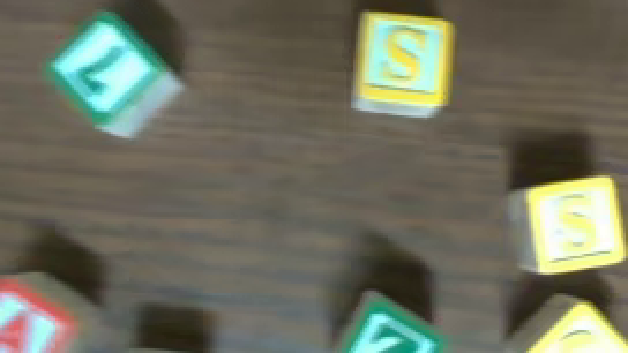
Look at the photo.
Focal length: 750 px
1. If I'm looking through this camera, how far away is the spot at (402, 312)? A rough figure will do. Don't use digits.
twenty-five centimetres
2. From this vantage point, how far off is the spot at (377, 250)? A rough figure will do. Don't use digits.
twenty-eight centimetres
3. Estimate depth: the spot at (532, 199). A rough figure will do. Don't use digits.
twenty-five centimetres
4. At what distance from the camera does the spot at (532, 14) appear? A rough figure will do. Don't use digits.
twenty-nine centimetres
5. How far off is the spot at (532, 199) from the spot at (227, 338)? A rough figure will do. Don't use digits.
twelve centimetres
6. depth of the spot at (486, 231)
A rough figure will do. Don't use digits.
twenty-eight centimetres
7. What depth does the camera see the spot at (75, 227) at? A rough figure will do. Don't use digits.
twenty-eight centimetres
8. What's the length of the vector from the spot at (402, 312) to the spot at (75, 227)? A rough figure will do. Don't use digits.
thirteen centimetres
